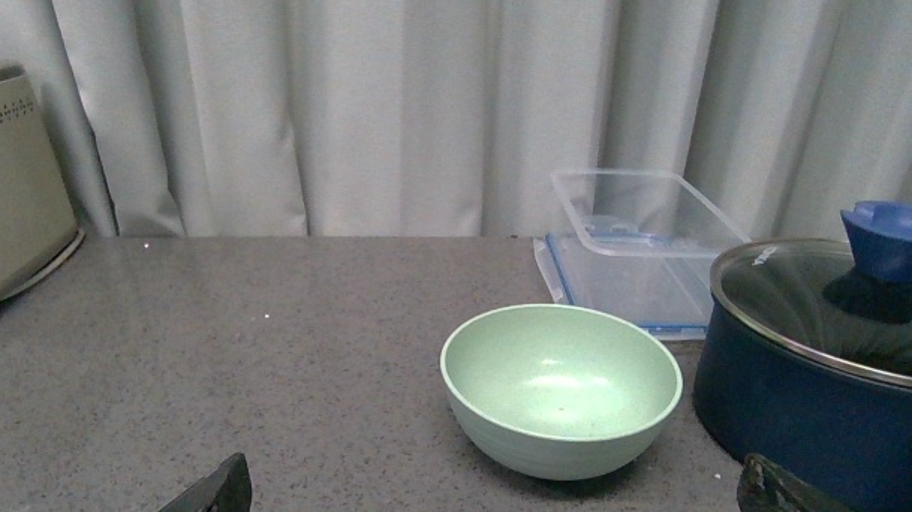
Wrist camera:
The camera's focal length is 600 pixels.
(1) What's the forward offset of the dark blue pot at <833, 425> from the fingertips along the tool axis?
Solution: Roughly 166 mm.
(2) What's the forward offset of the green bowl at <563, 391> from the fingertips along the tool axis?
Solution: Roughly 253 mm.
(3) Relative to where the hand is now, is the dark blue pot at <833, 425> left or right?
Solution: Right.
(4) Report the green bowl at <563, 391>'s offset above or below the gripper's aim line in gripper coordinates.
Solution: 164 mm down.
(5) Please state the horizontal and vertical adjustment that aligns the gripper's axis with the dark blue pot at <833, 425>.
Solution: 198 mm to the right, 124 mm down.
